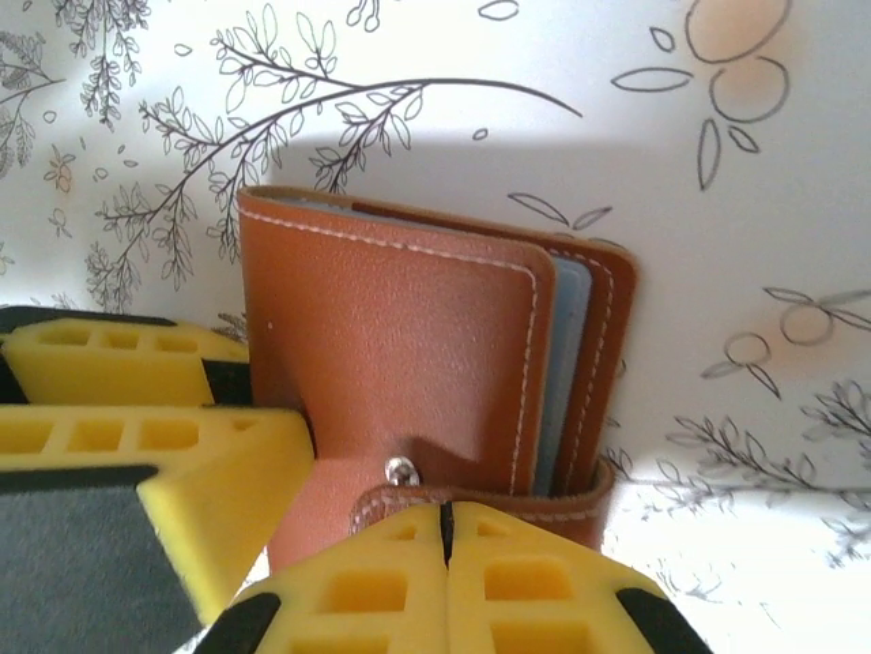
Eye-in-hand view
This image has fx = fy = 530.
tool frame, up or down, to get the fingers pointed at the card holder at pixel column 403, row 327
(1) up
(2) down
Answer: (1)
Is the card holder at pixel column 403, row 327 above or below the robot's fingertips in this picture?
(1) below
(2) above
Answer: (2)
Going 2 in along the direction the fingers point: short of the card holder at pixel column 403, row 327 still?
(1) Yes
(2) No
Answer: (2)
